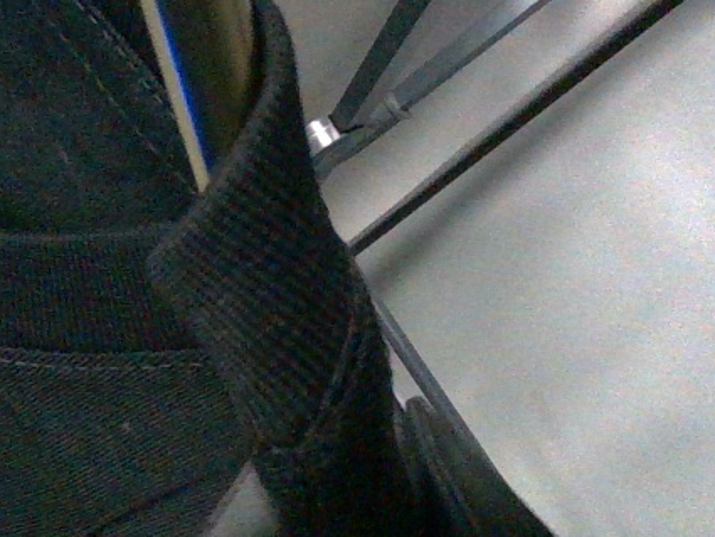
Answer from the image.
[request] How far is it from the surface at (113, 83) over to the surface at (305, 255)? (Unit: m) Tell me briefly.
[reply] That's roughly 0.047 m.
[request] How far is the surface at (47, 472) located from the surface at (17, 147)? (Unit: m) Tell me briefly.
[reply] Just about 0.060 m.
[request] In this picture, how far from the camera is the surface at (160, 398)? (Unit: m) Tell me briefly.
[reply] Roughly 0.108 m.
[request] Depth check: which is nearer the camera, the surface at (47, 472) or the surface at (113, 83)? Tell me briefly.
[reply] The surface at (113, 83) is the nearer one.
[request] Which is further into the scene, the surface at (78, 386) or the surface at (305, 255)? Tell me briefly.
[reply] The surface at (78, 386) sits farther back.
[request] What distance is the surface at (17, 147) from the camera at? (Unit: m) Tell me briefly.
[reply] I'd say 0.106 m.
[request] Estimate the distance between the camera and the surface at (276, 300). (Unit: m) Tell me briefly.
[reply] The surface at (276, 300) sits about 0.066 m away.
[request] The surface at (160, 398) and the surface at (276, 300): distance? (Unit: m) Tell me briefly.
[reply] About 0.052 m.
